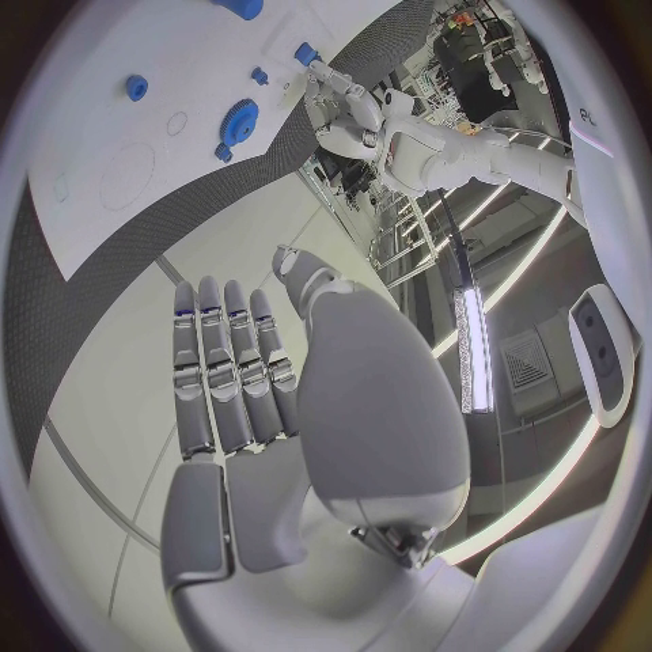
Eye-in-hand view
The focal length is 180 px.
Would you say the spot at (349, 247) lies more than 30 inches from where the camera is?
Yes.
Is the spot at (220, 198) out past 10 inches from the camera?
Yes.
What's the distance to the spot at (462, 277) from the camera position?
23.0 inches.
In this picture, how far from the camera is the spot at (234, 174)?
12.9 inches.
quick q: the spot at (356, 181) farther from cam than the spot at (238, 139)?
Yes.
